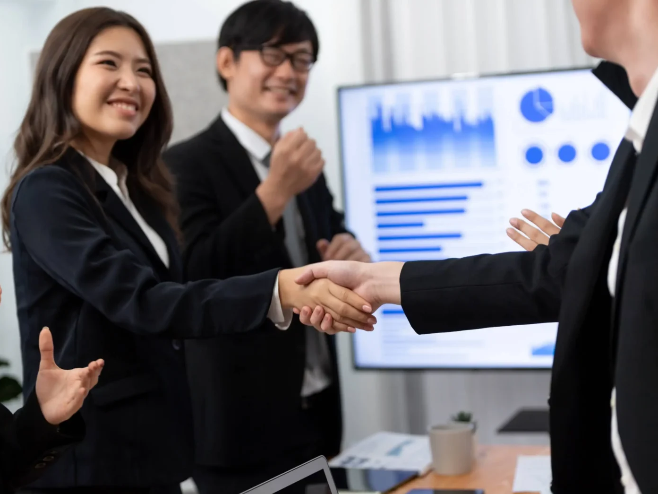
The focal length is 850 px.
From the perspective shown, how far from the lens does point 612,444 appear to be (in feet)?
3.34

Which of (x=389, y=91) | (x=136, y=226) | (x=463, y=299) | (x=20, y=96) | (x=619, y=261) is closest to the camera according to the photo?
(x=619, y=261)

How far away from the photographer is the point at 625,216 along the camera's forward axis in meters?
0.95

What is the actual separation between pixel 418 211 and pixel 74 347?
1682 mm

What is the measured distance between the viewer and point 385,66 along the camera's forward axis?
3.29 meters

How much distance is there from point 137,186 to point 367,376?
1.74 meters

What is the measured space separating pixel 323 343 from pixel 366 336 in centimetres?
71

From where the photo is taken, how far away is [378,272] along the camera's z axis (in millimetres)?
1672

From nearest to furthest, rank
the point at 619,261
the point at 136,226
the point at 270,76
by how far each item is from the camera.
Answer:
the point at 619,261
the point at 136,226
the point at 270,76

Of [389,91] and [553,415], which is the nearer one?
[553,415]

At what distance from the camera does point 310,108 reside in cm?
337

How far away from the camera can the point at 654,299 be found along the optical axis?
2.83ft

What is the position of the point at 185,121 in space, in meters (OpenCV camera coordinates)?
(-0.55, -0.48, 3.24)

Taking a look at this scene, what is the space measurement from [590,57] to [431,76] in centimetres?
58

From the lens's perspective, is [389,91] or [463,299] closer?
[463,299]

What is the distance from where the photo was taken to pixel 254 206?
6.94ft

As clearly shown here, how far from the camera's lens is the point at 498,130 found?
289cm

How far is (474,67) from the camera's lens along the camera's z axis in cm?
321

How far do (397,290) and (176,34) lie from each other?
2198mm

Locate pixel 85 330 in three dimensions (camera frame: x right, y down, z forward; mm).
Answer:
(-444, 151, 1543)

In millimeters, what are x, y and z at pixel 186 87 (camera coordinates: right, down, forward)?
(-539, -603, 3213)

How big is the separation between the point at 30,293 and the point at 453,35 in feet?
7.01
